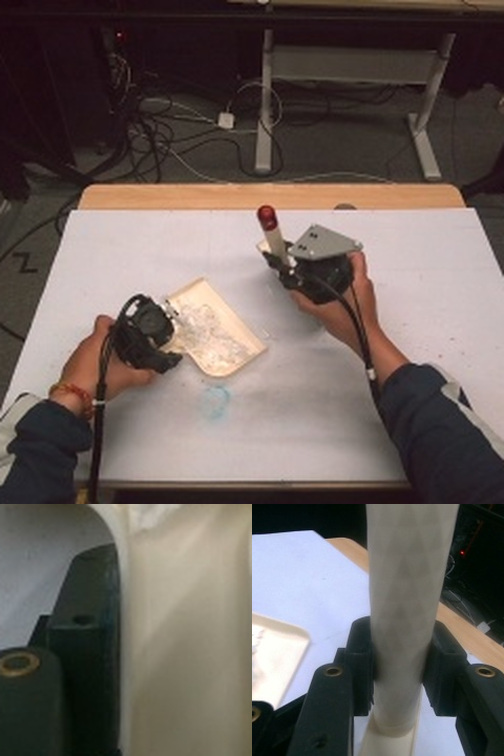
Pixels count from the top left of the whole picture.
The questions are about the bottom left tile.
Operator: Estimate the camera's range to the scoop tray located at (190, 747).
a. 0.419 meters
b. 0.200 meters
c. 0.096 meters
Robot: c
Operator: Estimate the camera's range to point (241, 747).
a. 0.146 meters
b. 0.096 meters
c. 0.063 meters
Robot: b
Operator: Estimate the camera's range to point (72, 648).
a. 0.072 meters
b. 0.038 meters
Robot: a
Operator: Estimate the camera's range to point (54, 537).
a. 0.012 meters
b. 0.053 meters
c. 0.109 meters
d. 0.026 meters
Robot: c
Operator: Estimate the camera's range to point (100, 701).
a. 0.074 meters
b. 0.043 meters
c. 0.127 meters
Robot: a
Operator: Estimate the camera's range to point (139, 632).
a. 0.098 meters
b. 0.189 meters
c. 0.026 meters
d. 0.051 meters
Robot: a
